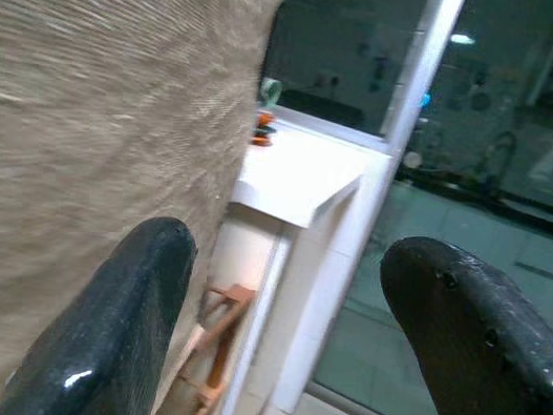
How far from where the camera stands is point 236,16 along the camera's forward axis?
0.304m

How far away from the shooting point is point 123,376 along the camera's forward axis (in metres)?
0.058

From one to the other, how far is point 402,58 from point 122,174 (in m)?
0.902

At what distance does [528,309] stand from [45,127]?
0.608 feet

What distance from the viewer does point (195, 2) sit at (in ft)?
0.822

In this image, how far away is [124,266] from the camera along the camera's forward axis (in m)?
0.071

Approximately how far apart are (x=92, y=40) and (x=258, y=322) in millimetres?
539

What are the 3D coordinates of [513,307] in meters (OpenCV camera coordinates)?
(0.036, 0.015, 0.066)

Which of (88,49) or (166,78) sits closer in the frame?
(88,49)

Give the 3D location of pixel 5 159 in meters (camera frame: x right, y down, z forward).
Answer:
(-0.109, -0.019, 0.165)

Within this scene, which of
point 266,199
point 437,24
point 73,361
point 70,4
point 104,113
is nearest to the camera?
point 73,361

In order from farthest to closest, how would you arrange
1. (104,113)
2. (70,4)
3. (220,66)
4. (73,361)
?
1. (220,66)
2. (104,113)
3. (70,4)
4. (73,361)

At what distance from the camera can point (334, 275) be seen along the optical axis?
1.045 metres

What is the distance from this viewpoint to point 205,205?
36.3 cm

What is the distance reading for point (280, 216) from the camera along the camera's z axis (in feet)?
1.983

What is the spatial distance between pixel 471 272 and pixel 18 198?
0.585 ft

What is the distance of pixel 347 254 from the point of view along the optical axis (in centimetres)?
103.4

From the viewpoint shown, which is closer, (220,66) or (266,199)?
(220,66)

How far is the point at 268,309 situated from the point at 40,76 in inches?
21.22

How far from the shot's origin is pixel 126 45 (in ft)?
0.681

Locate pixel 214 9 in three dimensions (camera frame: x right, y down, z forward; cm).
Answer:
(-4.0, -12.7, 27.2)

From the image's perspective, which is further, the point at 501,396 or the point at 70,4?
the point at 70,4

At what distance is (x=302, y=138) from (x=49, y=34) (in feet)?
2.935
